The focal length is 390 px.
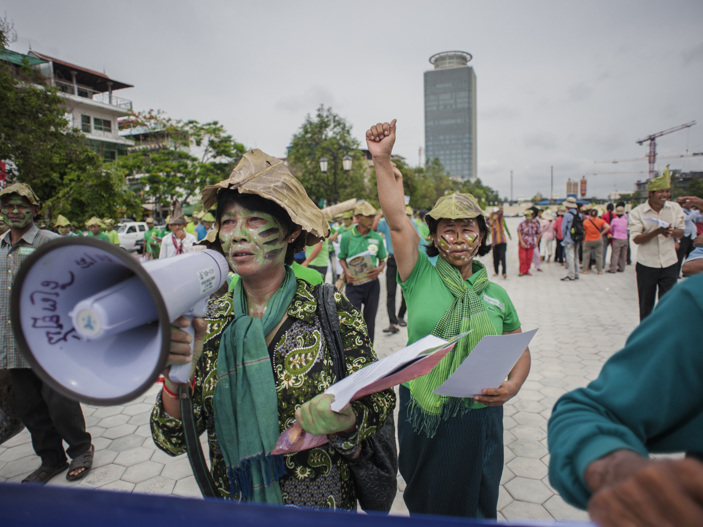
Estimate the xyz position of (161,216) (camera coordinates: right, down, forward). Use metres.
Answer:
(-18.21, -4.49, 37.80)

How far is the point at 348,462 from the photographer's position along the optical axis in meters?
1.61

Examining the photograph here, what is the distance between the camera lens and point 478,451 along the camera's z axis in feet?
6.55

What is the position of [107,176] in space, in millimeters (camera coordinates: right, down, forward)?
(-11445, -4066, 18451)

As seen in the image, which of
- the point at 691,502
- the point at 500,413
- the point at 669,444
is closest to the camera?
the point at 691,502

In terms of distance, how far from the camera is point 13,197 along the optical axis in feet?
9.72

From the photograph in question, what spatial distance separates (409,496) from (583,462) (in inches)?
66.6

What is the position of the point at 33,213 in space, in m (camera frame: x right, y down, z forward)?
(-2.51, -0.39, 3.11)

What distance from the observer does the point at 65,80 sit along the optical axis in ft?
124

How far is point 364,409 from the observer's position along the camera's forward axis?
4.67 ft

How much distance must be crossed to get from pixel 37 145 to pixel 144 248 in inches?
491

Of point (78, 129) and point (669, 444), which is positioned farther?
point (78, 129)

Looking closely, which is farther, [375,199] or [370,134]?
[375,199]

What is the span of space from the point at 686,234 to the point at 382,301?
6425 millimetres

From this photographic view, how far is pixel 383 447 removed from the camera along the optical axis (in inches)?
65.4

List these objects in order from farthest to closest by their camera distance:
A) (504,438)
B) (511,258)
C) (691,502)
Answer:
(511,258) > (504,438) > (691,502)

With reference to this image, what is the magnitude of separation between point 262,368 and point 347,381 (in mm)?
391

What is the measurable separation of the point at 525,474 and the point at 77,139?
22.3 m

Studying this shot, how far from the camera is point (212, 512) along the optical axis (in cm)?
75

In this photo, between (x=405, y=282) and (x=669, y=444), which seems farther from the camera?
(x=405, y=282)

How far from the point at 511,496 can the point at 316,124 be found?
27.1 meters

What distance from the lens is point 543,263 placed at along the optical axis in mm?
14405

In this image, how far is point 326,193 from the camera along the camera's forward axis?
26.1m
